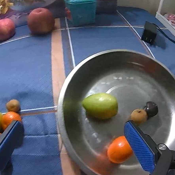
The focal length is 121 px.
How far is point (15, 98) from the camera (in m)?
0.212
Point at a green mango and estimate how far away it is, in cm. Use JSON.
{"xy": [100, 106], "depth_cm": 16.1}
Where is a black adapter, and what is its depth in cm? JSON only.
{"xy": [148, 32], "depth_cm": 25.0}
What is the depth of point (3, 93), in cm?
22.1
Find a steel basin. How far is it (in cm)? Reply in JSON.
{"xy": [171, 77], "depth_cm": 17.8}
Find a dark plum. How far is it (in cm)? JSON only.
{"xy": [151, 108], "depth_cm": 16.5}
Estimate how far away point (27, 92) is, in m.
0.216
